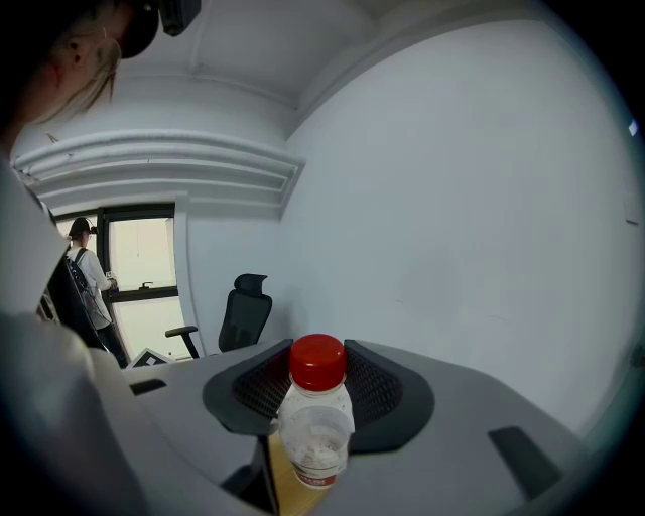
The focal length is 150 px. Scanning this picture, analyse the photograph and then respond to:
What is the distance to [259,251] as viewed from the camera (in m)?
1.47

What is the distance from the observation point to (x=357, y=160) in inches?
29.76

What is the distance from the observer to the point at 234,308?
110.8 cm

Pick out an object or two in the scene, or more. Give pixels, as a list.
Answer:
- bottle (314, 434)
- person (81, 278)

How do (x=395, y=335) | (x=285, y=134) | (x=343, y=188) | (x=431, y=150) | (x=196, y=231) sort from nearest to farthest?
(x=431, y=150) → (x=395, y=335) → (x=343, y=188) → (x=196, y=231) → (x=285, y=134)

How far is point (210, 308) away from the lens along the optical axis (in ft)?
3.98

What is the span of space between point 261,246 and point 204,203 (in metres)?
0.67

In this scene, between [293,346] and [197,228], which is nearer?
[293,346]

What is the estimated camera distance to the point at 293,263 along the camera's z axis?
1.38 metres

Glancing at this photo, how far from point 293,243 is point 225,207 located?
2.360 feet

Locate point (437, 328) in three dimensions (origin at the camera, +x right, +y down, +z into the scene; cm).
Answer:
(48.5, 27.2, 51.6)

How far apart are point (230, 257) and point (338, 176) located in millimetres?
1148

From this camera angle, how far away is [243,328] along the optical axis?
100.9 cm

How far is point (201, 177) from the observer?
1.02 metres

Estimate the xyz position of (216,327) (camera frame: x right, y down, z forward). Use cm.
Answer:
(-102.8, 62.9, 125.4)

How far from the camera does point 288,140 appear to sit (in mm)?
1319

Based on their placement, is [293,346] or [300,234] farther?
[300,234]

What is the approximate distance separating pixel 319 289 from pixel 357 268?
1.266 feet
